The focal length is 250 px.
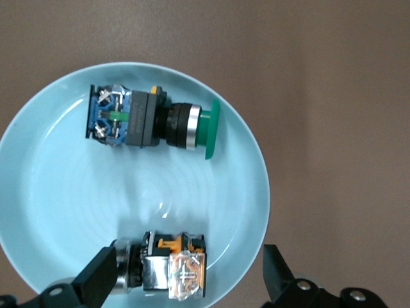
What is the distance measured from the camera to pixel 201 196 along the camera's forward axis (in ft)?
0.608

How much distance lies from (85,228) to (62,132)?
0.073 metres

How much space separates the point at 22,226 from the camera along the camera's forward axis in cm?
17.6

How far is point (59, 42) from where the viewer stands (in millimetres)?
168

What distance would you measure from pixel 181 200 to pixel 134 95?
0.083 meters

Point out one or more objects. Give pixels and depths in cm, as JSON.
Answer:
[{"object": "orange switch", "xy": [174, 266], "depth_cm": 16.4}, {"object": "light blue plate", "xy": [58, 212], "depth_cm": 18.2}, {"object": "green cap", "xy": [213, 130], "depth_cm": 15.0}]

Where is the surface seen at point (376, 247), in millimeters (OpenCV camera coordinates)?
(136, 73, 197)

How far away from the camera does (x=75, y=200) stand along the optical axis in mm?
182

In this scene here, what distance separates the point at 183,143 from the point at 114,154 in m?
0.058

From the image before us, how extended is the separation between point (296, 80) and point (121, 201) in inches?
6.08

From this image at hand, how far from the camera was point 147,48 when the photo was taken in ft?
0.560

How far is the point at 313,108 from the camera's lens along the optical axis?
18.0 centimetres

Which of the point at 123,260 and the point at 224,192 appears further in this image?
the point at 224,192

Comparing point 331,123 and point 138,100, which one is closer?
point 138,100

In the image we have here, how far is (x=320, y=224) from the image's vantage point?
193 millimetres

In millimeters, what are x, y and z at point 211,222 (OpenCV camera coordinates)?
(3, 50, 188)

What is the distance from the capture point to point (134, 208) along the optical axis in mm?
185
